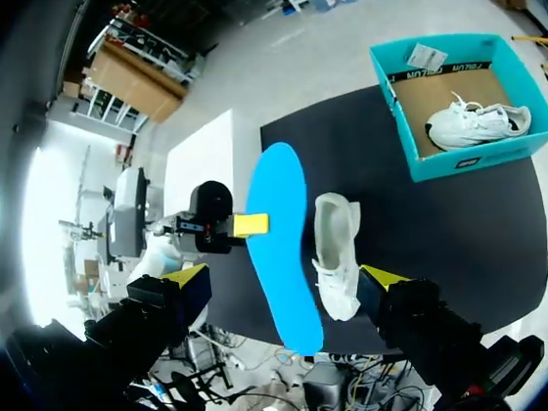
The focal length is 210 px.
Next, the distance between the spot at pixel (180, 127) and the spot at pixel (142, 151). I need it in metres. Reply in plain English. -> The real-world distance between the spot at pixel (180, 127) and the spot at pixel (142, 151) is approximately 1.62 meters.
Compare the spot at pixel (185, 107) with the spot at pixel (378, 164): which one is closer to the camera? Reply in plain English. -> When the spot at pixel (185, 107) and the spot at pixel (378, 164) are compared by distance to the camera, the closer is the spot at pixel (378, 164).
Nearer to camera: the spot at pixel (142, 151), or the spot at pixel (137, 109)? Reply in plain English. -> Between the spot at pixel (142, 151) and the spot at pixel (137, 109), the one closer to the camera is the spot at pixel (137, 109).
